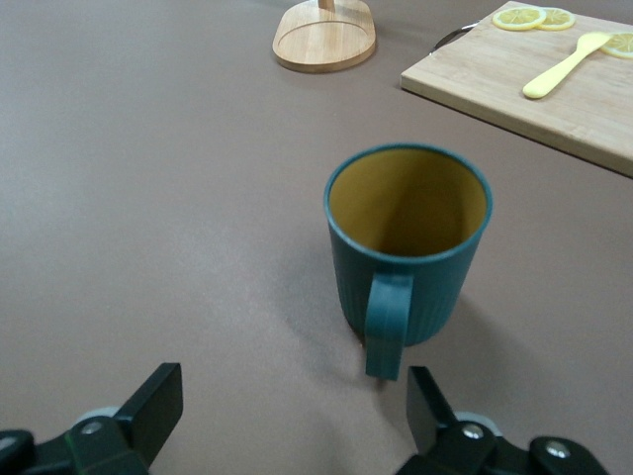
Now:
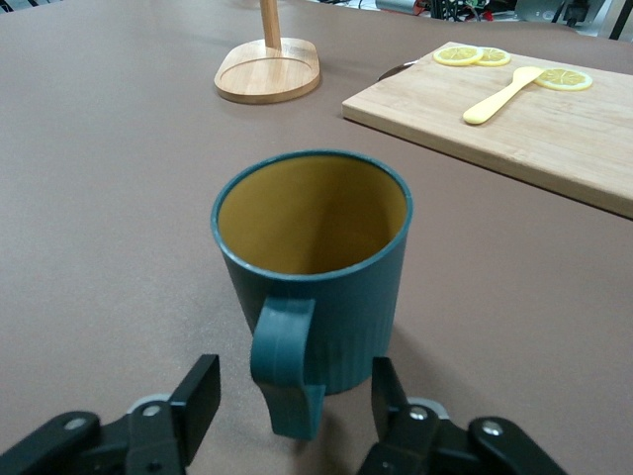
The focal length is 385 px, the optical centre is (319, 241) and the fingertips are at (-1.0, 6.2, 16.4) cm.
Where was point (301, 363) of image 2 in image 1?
[406, 325]
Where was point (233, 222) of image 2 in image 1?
[336, 204]
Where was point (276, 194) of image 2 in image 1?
[365, 180]
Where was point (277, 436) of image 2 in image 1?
[366, 377]
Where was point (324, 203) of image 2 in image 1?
[403, 188]
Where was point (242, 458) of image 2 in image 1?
[336, 393]
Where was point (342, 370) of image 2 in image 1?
[419, 328]
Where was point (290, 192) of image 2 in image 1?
[376, 178]
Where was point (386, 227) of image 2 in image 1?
[461, 215]
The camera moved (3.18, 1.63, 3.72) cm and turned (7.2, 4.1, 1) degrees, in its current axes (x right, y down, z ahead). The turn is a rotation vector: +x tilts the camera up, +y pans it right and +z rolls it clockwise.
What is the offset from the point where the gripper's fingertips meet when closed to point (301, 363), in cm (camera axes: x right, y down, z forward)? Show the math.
Match in image 1: (406, 325)
Lens distortion: small
Corrected for the turn = (406, 325) rotated by (-7.2, -4.1, -1) degrees = (382, 374)
Parallax in x = 382 − 301 = 81 px
Pixels from centre = 382 − 319 = 63 px
Depth = (focal length × move right − pixels from centre × move ahead) ÷ parallax = (385 × 3.18 − 63 × 3.72) ÷ 81 = (1224.3 − 234.36) ÷ 81 = 989.94 ÷ 81 = 12.2 cm
Right of the camera = (x − centre x) × depth ÷ focal length = (301 − 319) × 12.2 ÷ 385 = -0.6 cm
Down from the camera = (y − centre y) × depth ÷ focal length = (363 − 241) × 12.2 ÷ 385 = 3.9 cm
From the fingertips = (right, down, depth) − fingertips = (-0.6, 3.9, 12.2) − (-1.0, 6.2, 16.4) = (0.4, -2.3, -4.2) cm
If I closed now, would that point be between the fingertips? no
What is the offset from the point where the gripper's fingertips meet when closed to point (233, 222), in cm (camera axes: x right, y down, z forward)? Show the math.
Match in image 1: (336, 204)
Lens distortion: small
Corrected for the turn = (336, 204) rotated by (-7.2, -4.1, -1) degrees = (308, 252)
Parallax in x = 308 − 233 = 75 px
Pixels from centre = 308 − 319 = -11 px
Depth = (focal length × move right − pixels from centre × move ahead) ÷ parallax = (385 × 3.18 − (-11) × 3.72) ÷ 75 = (1224.3 − (-40.92)) ÷ 75 = 1265.22 ÷ 75 = 16.9 cm
Right of the camera = (x − centre x) × depth ÷ focal length = (233 − 319) × 16.9 ÷ 385 = -3.8 cm
Down from the camera = (y − centre y) × depth ÷ focal length = (222 − 241) × 16.9 ÷ 385 = -0.8 cm
From the fingertips = (right, down, depth) − fingertips = (-3.8, -0.8, 16.9) − (-1.0, 6.2, 16.4) = (-2.8, -7.0, 0.5) cm
If I closed now, would that point be between the fingertips? no
